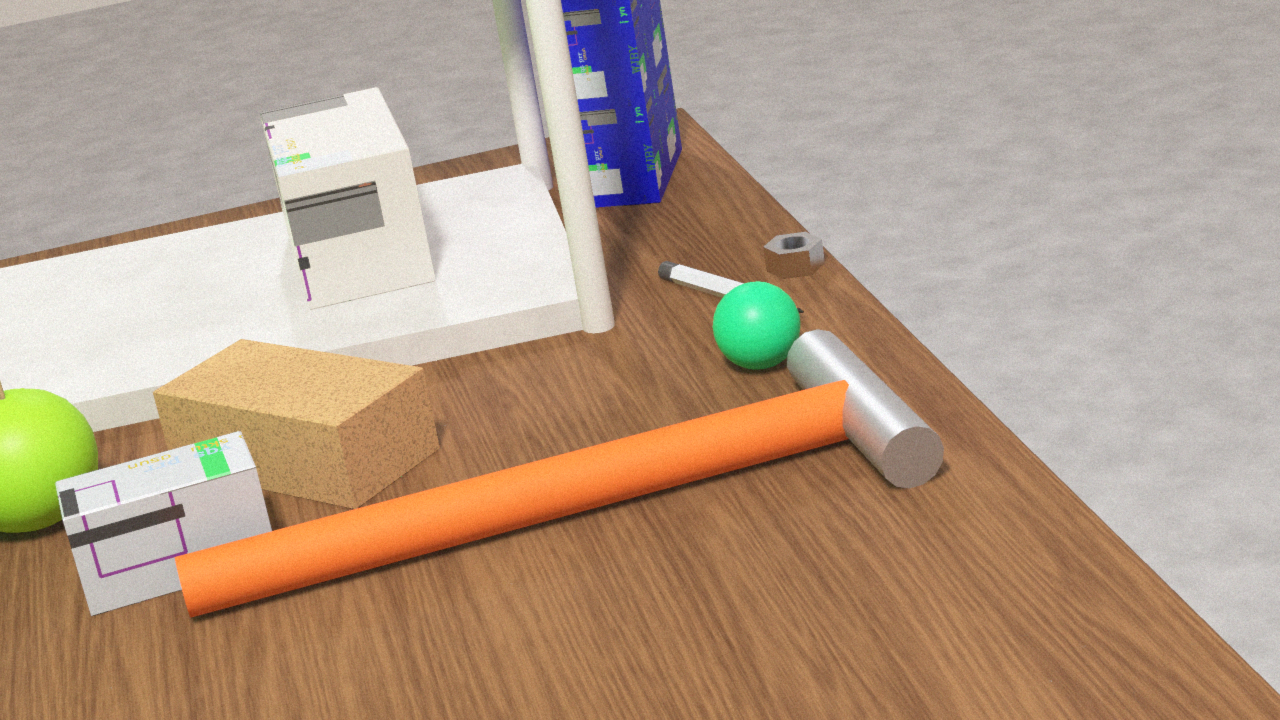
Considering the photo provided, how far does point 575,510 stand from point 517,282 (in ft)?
0.76

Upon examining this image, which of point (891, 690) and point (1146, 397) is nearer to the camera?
point (891, 690)

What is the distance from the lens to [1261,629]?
2167 millimetres

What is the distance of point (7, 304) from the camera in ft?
3.78

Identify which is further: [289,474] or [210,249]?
[210,249]

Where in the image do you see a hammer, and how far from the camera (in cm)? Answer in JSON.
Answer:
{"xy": [582, 481], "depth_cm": 86.0}

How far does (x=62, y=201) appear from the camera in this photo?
4042 mm

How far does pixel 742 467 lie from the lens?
0.88 m

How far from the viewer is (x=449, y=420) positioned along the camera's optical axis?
97.4 centimetres

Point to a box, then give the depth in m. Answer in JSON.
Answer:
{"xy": [306, 417], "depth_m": 0.901}

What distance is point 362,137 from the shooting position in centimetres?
108.4

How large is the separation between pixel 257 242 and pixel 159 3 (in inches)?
174.14

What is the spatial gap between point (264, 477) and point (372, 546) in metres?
0.11

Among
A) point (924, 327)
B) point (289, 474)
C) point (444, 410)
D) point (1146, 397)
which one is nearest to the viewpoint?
point (289, 474)

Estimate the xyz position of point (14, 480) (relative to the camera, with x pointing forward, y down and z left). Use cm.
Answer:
(90.1, 5.1, 26.3)

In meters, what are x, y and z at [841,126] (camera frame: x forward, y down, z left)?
(3.769, -0.412, -0.355)

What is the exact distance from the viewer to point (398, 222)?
1071mm

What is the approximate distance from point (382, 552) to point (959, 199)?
261.4 cm

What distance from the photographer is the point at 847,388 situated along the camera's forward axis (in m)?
0.89
